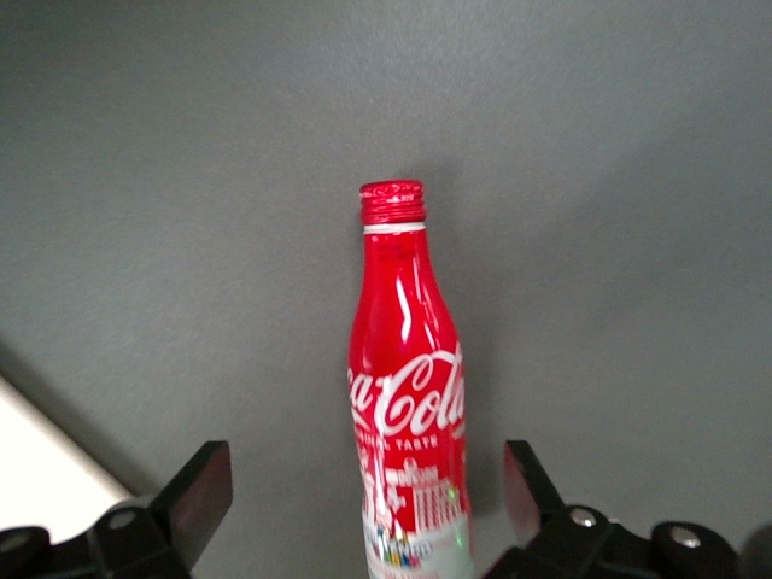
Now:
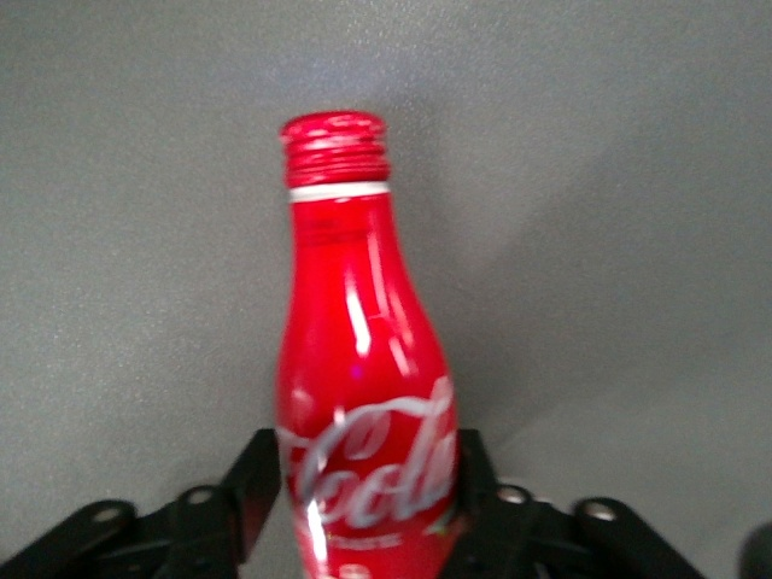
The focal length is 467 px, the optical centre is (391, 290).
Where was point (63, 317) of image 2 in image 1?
[191, 302]
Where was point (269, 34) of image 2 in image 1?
[336, 122]
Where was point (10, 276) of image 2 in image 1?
[160, 274]
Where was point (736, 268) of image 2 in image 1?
[652, 284]
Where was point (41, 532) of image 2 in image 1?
[167, 447]
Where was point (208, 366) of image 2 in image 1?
[284, 338]
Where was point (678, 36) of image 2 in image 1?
[609, 127]
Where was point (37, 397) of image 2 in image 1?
[171, 355]
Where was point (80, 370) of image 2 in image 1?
[199, 338]
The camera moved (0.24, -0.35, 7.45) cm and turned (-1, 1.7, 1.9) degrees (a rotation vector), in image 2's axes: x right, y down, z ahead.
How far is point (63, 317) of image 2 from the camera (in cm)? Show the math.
In image 1: (191, 302)
Lens distortion: small
Corrected for the turn = (191, 302) rotated by (1, -1.7, -1.9) degrees = (175, 301)
Disparity in x = 175 - 63 = 112 px
Pixels from centre = 175 - 391 = -216 px
Depth = (focal length * move right - pixels from centre * move ahead) / disparity = (467 * 0.24 - (-216) * 7.45) / 112 = (112.08 - (-1609.2)) / 112 = 1721.28 / 112 = 15.4 cm
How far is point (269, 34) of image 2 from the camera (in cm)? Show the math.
In image 1: (336, 122)
Lens distortion: small
Corrected for the turn = (336, 122) rotated by (1, -1.7, -1.9) degrees = (316, 114)
Disparity in y = 114 - 34 = 80 px
Pixels from centre = 114 - 290 = -176 px
Depth = (focal length * move down - pixels from centre * move ahead) / disparity = (467 * (-0.35) - (-176) * 7.45) / 80 = (-163.45 - (-1311.2)) / 80 = 1147.75 / 80 = 14.3 cm
